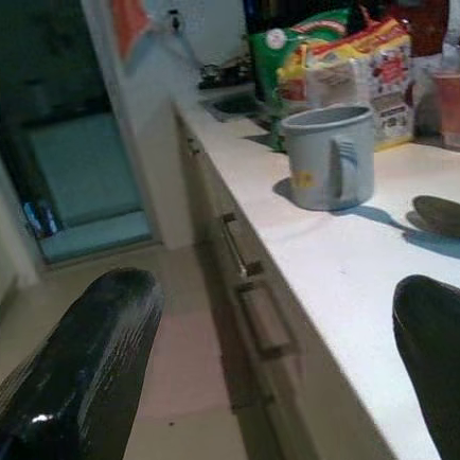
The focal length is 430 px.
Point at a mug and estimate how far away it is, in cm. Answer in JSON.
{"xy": [326, 157], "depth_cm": 37.0}
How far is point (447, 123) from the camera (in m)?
0.48
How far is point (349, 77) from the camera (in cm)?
48.5
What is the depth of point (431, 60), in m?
0.51
